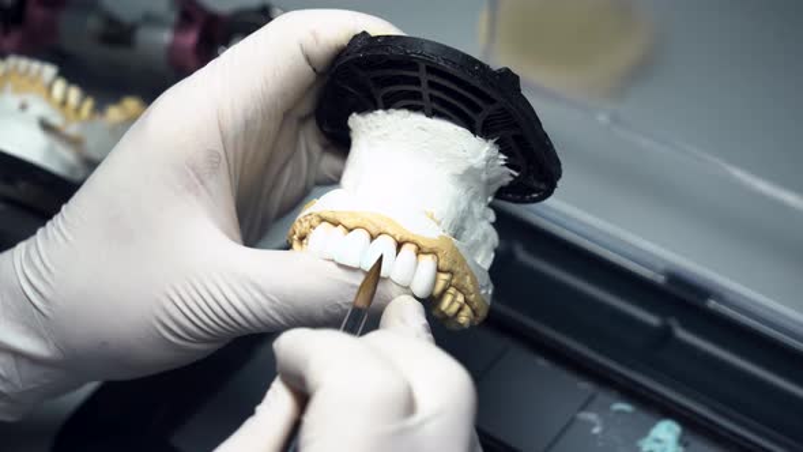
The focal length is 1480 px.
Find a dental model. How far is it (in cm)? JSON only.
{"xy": [423, 169], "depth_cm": 43.5}
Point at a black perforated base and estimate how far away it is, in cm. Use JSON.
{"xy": [443, 98], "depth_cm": 42.5}
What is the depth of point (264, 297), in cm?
43.4
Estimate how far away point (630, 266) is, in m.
0.524
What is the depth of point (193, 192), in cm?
44.9
